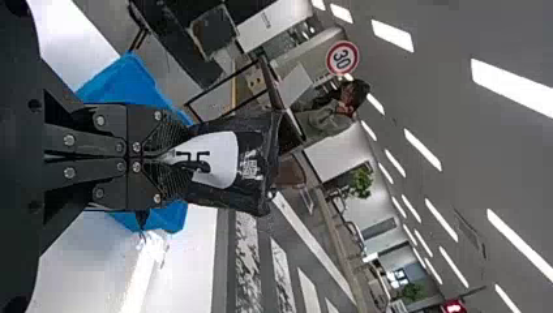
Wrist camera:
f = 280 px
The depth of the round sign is 3.58 m.
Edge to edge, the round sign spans 0.39 m.
